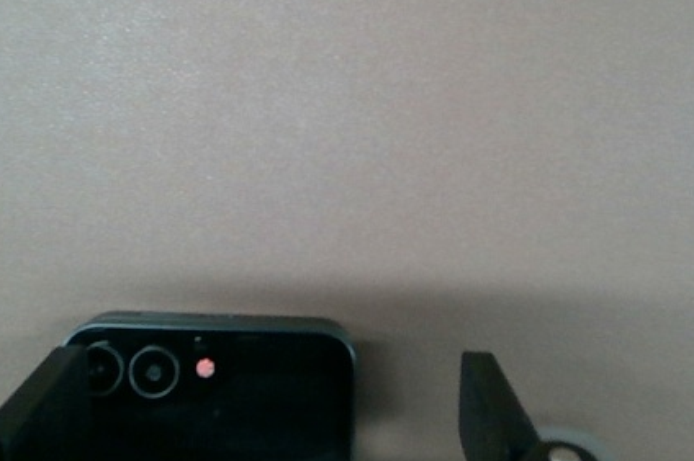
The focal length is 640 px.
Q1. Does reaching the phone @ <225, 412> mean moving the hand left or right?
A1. left

